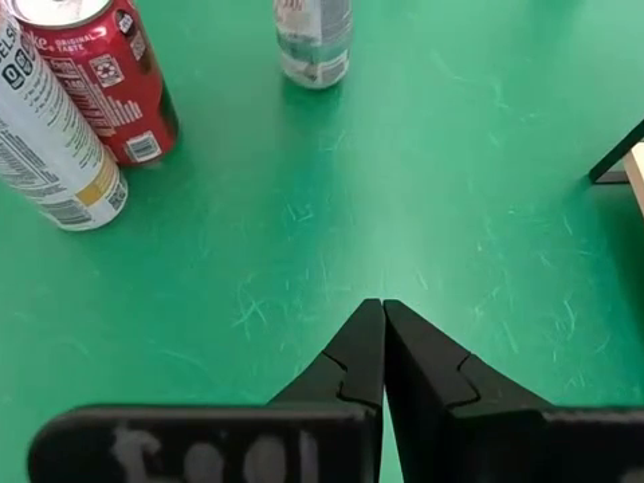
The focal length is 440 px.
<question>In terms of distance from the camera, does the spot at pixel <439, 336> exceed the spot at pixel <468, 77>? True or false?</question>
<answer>False.</answer>
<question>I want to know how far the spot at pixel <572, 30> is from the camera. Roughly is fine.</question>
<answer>42 centimetres.</answer>
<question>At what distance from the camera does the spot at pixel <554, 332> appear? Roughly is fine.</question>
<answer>30 centimetres.</answer>
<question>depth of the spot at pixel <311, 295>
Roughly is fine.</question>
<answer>30 centimetres.</answer>
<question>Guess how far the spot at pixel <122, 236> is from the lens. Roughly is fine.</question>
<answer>31 centimetres.</answer>
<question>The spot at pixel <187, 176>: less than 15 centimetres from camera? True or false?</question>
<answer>False.</answer>
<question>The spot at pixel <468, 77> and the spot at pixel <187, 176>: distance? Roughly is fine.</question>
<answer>26 centimetres.</answer>
